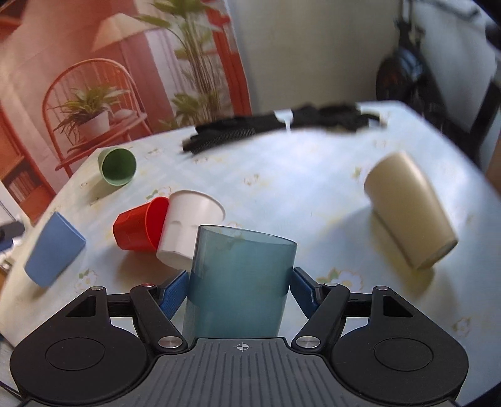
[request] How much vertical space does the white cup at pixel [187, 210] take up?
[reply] Its top is 6.1 centimetres up.
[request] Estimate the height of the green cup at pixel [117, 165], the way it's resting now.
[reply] I'd say 6.4 centimetres.
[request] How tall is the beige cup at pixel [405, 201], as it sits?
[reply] Its top is 7.1 centimetres up.
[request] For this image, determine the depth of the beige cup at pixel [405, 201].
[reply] The beige cup at pixel [405, 201] sits about 17.6 centimetres away.
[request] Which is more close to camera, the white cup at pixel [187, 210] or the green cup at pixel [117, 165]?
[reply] That would be the white cup.
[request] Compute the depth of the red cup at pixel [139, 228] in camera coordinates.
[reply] About 22.7 centimetres.
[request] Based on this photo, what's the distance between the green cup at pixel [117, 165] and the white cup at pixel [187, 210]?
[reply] It's about 27.0 centimetres.
